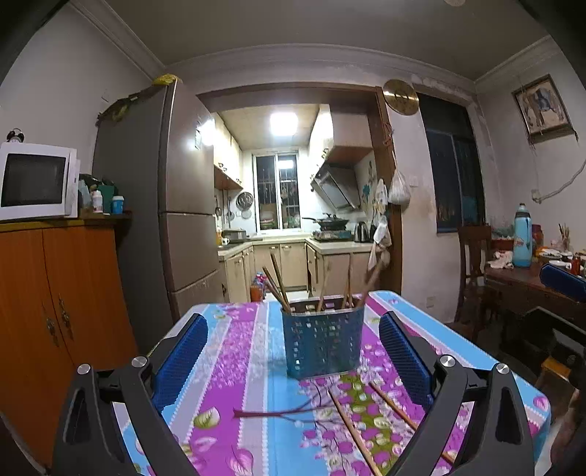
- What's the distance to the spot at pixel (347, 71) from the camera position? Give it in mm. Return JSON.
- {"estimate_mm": 1407}
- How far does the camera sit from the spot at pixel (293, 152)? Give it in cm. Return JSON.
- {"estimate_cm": 363.4}
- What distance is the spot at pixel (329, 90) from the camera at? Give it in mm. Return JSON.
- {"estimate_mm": 1446}
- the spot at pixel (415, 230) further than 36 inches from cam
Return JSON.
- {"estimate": true}
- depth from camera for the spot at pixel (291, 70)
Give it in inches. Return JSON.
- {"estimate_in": 55.2}
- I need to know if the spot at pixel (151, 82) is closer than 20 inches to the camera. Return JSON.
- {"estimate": false}
